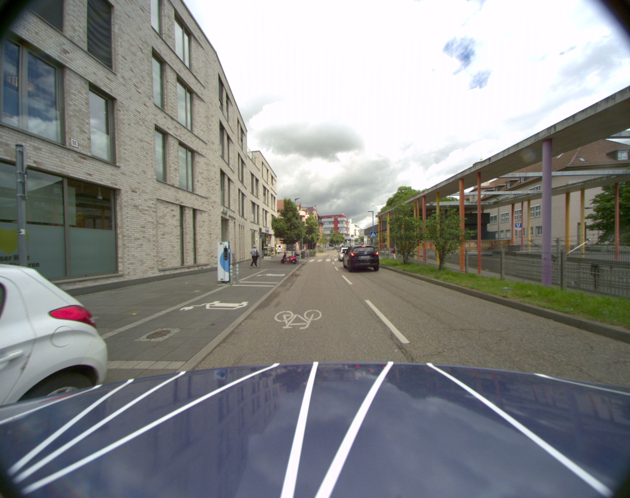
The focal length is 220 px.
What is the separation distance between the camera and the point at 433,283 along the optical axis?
877cm

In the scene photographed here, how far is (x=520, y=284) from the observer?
1226cm

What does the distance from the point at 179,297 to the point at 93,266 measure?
10.6 ft

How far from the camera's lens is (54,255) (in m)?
6.58

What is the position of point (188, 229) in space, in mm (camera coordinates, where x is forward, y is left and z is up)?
(12084, 6984, 1176)

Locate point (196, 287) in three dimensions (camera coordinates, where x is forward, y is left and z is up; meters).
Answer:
(9.25, 5.02, -1.51)

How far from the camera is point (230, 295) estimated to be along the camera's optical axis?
310 inches

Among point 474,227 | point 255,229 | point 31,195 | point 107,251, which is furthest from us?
point 474,227

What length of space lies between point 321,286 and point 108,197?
8987mm

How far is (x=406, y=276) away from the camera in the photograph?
1115 cm

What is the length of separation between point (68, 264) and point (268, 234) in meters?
28.8

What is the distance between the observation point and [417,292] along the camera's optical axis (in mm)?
8080

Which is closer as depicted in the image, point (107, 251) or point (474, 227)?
point (107, 251)

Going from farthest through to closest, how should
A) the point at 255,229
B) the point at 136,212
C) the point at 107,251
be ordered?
the point at 255,229 → the point at 136,212 → the point at 107,251

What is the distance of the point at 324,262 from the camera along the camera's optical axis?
82.6 ft

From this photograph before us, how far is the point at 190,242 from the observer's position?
12.2 meters

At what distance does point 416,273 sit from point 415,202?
14518 mm

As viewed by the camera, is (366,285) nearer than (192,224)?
Yes

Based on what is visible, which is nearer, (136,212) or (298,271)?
(136,212)

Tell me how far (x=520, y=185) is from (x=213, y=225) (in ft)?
171

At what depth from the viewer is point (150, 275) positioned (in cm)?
965

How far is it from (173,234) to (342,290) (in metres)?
8.79

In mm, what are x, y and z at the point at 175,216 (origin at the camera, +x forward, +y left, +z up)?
(11184, 7113, 1770)
